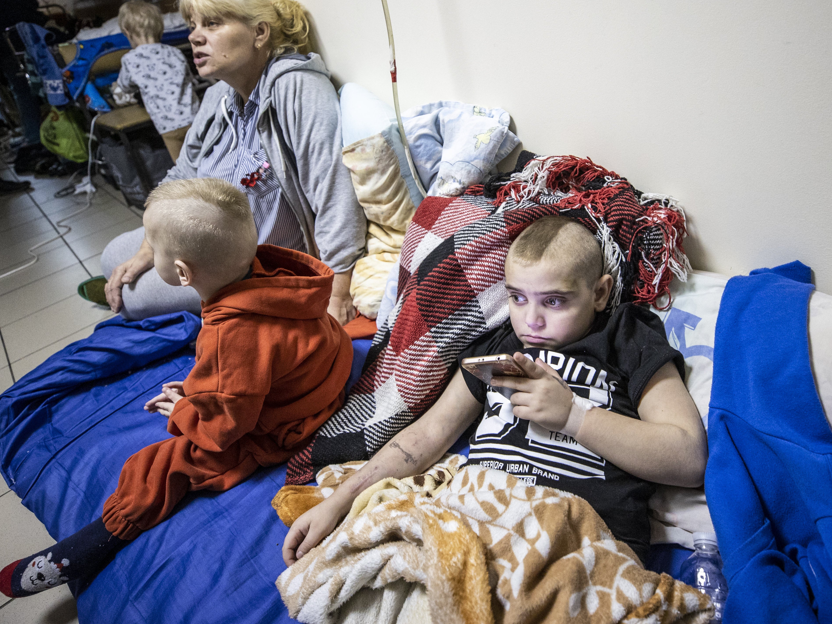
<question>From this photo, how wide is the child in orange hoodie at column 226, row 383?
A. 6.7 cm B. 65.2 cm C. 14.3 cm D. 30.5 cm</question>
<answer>D</answer>
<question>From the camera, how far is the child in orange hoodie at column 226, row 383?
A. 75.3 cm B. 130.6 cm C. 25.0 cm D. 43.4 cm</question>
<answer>A</answer>
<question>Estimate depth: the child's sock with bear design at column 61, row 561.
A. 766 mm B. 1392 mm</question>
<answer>A</answer>
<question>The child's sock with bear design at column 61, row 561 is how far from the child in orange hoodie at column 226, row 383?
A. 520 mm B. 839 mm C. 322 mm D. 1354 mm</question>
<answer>C</answer>
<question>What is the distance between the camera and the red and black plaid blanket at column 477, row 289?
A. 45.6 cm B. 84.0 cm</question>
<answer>B</answer>
